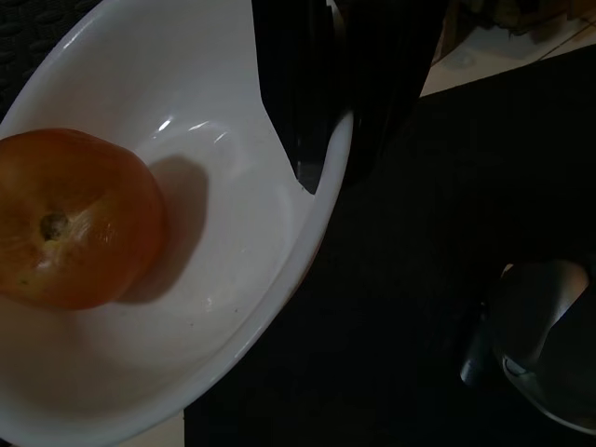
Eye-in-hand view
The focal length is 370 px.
> How far from the camera would you say the orange-red tomato at (70, 219) is?
A: 6.6 cm
B: 12.5 cm
B
> How far from the camera would you say the white bowl at (186, 298) is?
A: 13.6 cm
B: 7.4 cm
C: 25.1 cm
A
> How far from the camera would you say the spot at pixel (167, 256) is?
A: 21.2 cm
B: 6.5 cm
C: 14.3 cm
D: 9.7 cm
C
